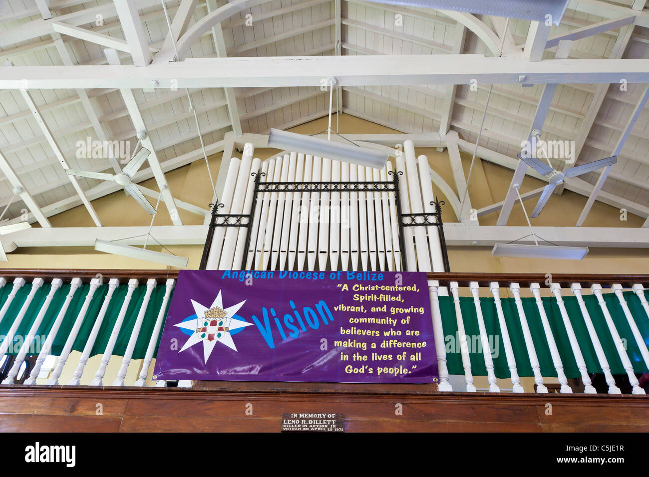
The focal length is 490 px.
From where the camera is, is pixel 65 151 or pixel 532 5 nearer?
pixel 532 5

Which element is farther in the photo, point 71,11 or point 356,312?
point 71,11

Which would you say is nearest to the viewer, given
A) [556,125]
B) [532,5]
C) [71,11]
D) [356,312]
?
[532,5]

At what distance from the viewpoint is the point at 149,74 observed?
6.64m

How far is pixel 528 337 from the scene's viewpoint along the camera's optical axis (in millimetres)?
4449

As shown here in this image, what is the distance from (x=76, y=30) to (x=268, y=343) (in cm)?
604

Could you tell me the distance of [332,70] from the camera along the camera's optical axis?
259 inches

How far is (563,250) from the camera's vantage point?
7145 millimetres

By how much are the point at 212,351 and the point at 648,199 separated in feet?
31.6

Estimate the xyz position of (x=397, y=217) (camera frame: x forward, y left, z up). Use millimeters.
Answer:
(6742, -1000, 283)

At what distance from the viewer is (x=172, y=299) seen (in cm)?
476

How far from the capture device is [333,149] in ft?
18.4

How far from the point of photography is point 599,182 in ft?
29.0

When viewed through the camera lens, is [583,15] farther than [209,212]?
No

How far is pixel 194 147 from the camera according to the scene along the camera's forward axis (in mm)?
11984

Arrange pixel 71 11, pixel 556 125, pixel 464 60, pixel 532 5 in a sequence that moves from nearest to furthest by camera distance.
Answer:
pixel 532 5, pixel 464 60, pixel 71 11, pixel 556 125

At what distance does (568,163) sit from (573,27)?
265 cm

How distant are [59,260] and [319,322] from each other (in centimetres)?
750

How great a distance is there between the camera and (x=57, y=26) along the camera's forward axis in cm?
765

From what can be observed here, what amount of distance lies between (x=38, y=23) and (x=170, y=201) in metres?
3.65

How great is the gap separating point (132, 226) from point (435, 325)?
26.2 feet

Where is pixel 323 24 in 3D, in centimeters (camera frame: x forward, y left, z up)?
(1095, 2, 475)
